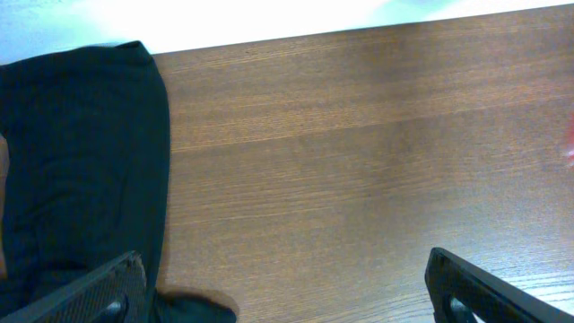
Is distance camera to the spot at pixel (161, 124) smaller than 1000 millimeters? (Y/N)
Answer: Y
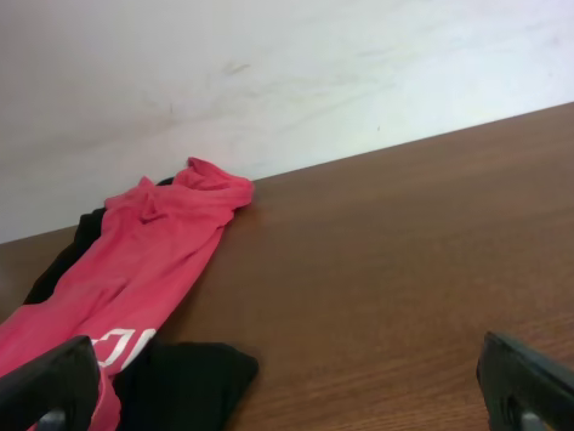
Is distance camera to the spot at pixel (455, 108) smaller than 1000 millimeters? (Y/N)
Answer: Y
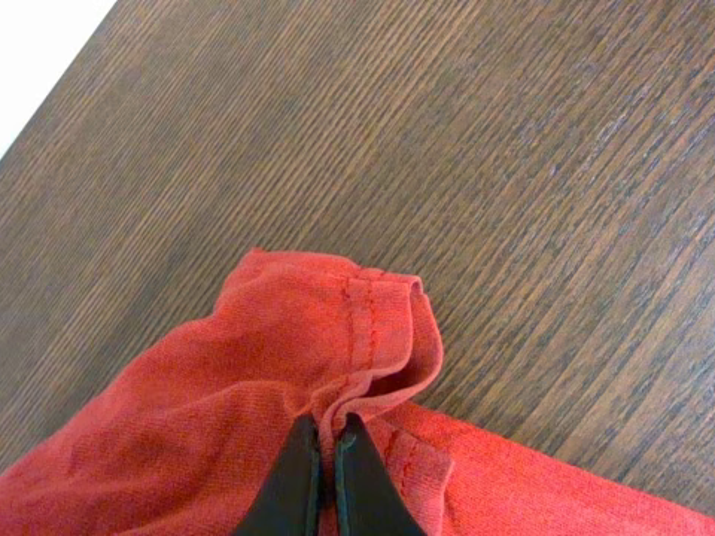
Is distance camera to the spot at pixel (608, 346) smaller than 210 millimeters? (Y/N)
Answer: Y
